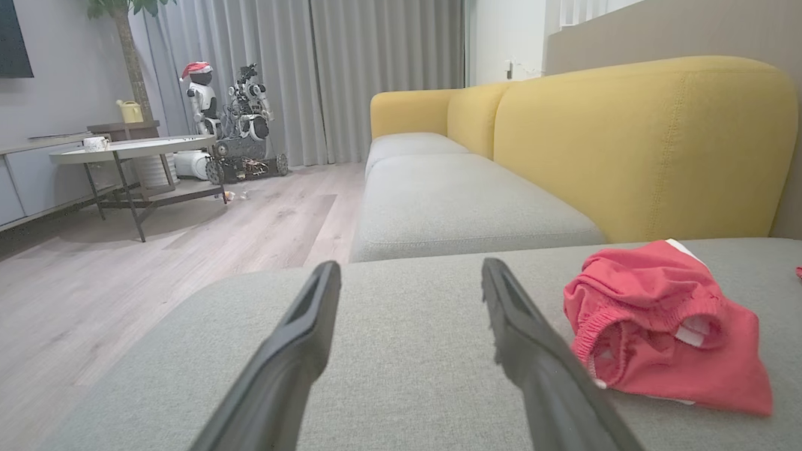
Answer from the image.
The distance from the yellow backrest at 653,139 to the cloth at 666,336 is 57 cm.
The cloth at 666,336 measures 16 cm across.
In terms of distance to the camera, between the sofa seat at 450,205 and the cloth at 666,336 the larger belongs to the sofa seat.
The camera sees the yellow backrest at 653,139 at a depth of 71 cm.
